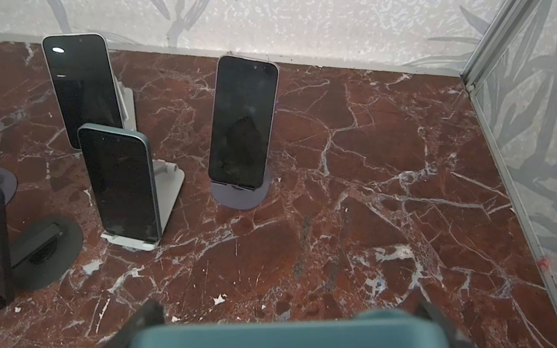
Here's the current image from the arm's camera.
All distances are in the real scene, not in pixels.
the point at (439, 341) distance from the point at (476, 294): 41 cm
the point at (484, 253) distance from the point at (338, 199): 20 cm
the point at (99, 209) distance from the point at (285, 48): 43 cm
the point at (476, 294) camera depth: 41 cm
